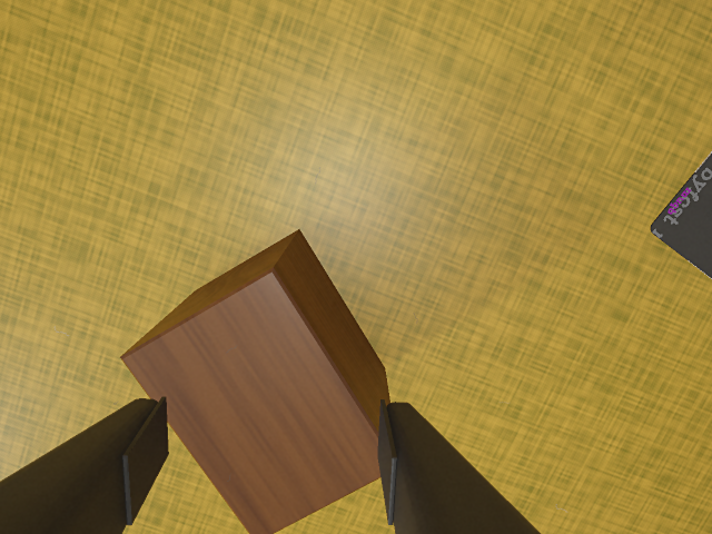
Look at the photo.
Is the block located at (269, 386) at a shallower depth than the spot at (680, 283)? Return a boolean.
true
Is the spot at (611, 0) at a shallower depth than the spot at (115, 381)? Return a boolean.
true
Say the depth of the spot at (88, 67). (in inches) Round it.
It's 8 inches away.
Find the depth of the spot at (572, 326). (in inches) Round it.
Depth: 9 inches.
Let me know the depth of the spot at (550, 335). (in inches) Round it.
9 inches, roughly.
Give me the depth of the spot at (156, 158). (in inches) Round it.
About 8 inches from the camera.
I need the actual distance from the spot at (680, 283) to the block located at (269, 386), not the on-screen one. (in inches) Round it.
It comes to 7 inches.
